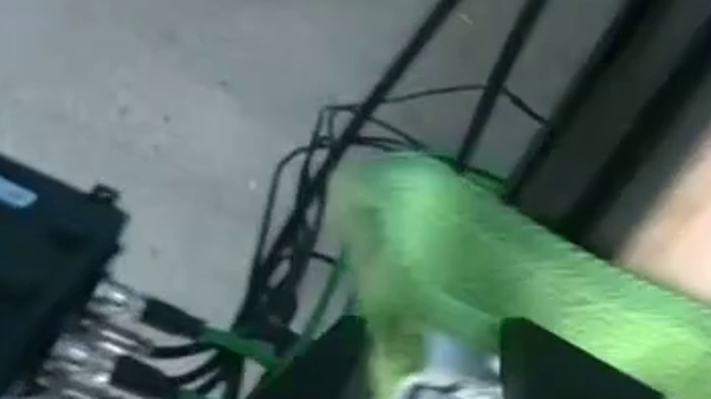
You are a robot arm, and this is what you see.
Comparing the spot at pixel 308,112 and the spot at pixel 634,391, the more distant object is the spot at pixel 308,112.
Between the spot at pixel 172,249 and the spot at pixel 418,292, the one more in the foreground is the spot at pixel 418,292.
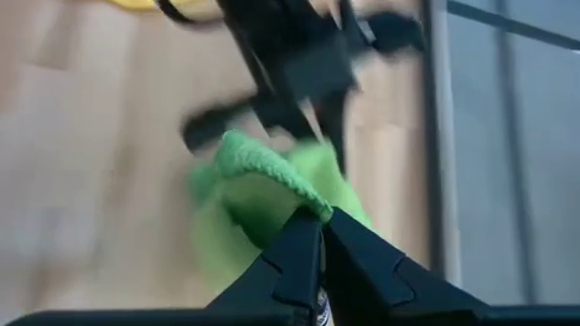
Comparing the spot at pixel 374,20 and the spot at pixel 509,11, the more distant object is the spot at pixel 509,11.
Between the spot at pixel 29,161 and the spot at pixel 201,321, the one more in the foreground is the spot at pixel 201,321.
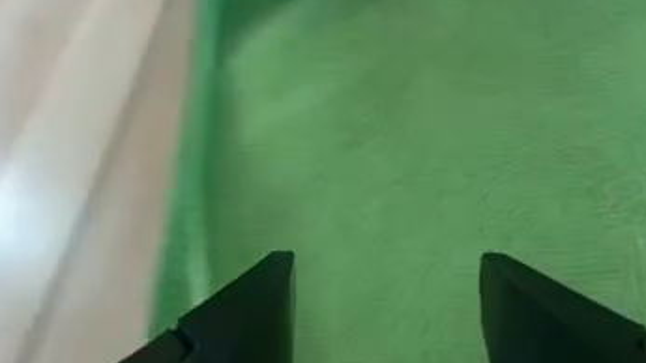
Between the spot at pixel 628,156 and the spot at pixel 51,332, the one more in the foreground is the spot at pixel 628,156.
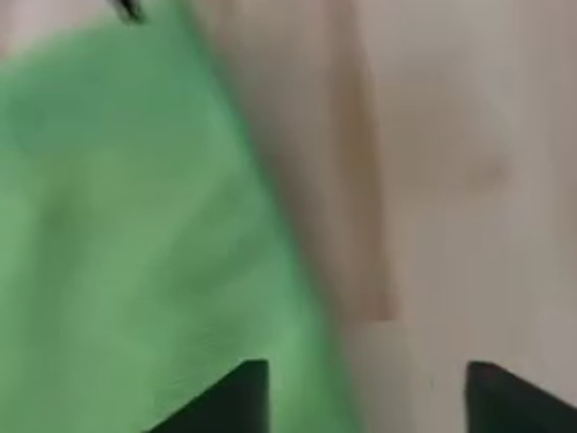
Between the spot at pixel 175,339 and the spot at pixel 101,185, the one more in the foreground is the spot at pixel 175,339.
